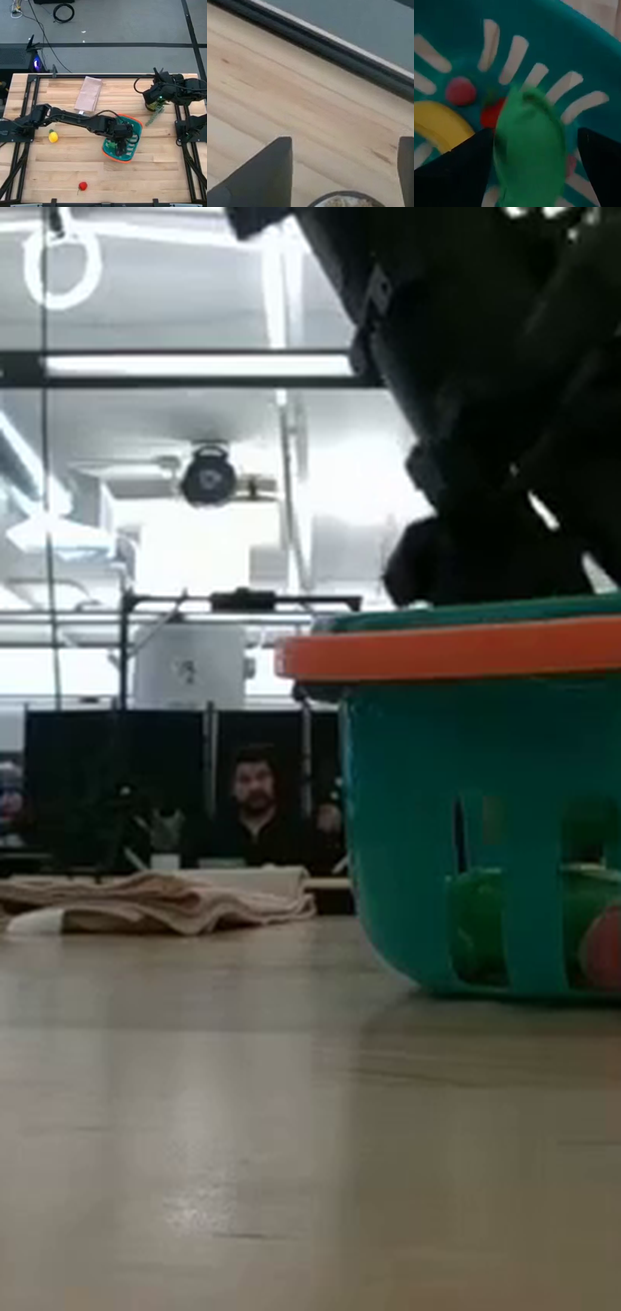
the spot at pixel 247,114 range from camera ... 0.41 metres
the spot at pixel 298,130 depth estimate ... 0.41 metres
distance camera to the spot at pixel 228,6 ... 0.46 metres
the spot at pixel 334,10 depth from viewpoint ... 1.59 metres
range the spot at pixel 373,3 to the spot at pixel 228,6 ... 1.28 metres
